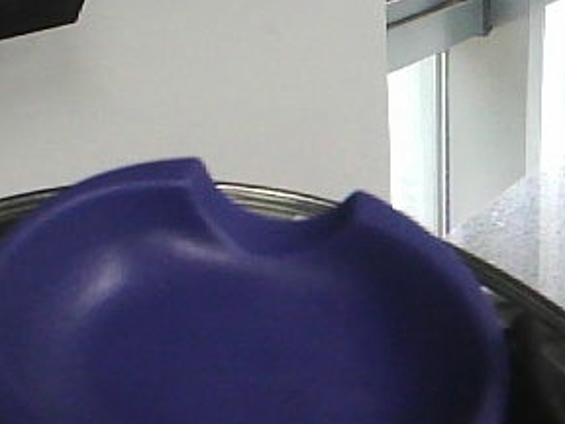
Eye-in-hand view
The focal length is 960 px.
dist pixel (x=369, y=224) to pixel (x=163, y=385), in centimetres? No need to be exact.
4 centimetres
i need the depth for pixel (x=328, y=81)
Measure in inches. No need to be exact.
28 inches
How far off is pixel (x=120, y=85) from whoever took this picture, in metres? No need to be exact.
0.55 metres
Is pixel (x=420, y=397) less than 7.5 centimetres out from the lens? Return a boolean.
false
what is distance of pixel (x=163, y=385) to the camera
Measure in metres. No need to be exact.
0.11 metres
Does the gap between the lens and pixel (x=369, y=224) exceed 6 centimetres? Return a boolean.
true
